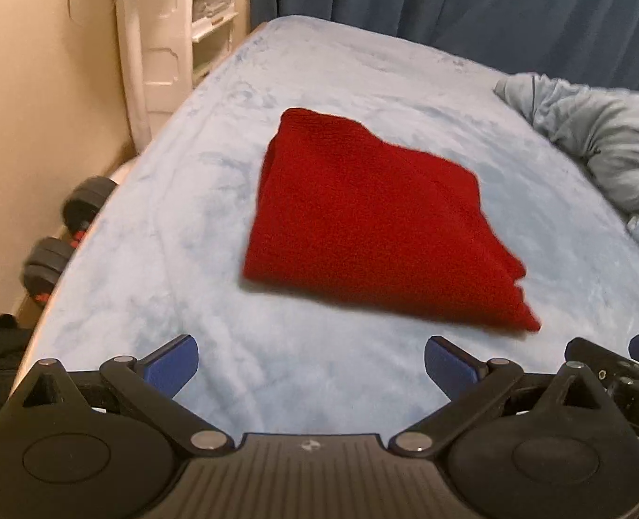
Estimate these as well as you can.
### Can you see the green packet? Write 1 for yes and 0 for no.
0

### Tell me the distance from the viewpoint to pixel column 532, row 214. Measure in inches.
Pixel column 532, row 214 sits about 20.9in away.

